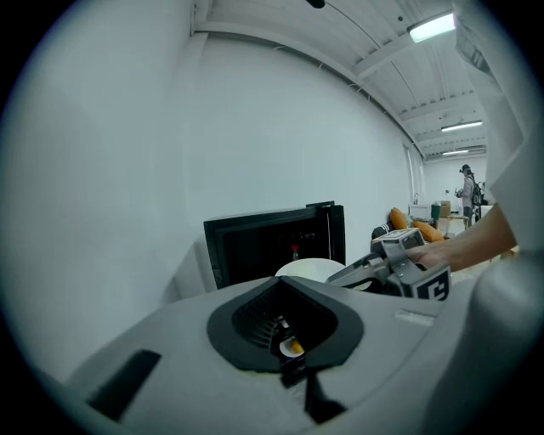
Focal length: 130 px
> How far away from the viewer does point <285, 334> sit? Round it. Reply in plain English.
Measured from the camera, point <285, 334> is 52 cm away.
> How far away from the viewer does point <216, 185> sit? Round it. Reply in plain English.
Measured from the camera, point <216, 185> is 64 cm away.
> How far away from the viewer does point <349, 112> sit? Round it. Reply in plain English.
Measured from the camera, point <349, 112> is 113 cm away.
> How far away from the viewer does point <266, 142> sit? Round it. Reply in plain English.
Measured from the camera, point <266, 142> is 75 cm away.
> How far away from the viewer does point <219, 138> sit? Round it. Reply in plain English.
Measured from the camera, point <219, 138> is 63 cm away.
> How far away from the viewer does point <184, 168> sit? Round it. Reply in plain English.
Measured from the camera, point <184, 168> is 56 cm away.
